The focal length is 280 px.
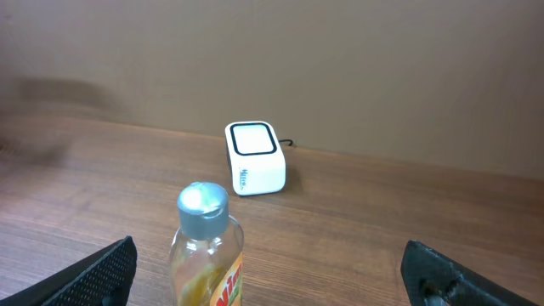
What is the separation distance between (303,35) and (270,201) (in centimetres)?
32.9

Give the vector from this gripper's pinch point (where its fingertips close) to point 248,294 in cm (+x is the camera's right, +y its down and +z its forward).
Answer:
(-2.2, 11.6, 19.7)

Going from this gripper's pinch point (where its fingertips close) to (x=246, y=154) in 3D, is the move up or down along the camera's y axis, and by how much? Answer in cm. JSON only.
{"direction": "up", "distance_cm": 3.2}

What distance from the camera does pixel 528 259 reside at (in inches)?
13.91

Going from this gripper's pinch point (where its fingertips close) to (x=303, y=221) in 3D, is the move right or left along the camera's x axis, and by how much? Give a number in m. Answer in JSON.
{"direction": "right", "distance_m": 0.050}

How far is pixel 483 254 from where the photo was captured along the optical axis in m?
0.358

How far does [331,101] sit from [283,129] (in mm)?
125

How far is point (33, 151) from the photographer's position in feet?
1.878

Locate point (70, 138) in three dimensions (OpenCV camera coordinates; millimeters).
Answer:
(-469, -34, 643)

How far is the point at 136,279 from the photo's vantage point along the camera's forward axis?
30.2 centimetres

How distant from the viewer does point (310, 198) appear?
0.460 metres

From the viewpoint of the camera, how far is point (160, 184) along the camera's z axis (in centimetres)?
48.0

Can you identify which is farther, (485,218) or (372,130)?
(372,130)

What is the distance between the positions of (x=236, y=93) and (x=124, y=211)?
342mm

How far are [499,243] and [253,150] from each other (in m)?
0.377

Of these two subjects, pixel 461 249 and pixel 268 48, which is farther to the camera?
pixel 268 48

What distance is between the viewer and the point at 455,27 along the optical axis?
0.476 m

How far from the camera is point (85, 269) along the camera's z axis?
7.0cm

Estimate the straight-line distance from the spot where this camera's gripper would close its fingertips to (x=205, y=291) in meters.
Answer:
0.110

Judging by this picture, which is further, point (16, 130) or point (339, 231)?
point (16, 130)

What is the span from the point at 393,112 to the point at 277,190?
0.977 feet

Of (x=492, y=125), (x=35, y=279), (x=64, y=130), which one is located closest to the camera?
(x=35, y=279)

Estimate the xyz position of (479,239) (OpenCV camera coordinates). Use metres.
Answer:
(0.296, 0.122, 0.383)

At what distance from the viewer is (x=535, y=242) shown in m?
0.382

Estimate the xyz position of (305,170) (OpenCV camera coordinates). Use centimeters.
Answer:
(7.2, 3.6, 54.6)

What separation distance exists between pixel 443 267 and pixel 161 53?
0.681m

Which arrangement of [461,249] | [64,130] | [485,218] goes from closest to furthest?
[461,249], [485,218], [64,130]
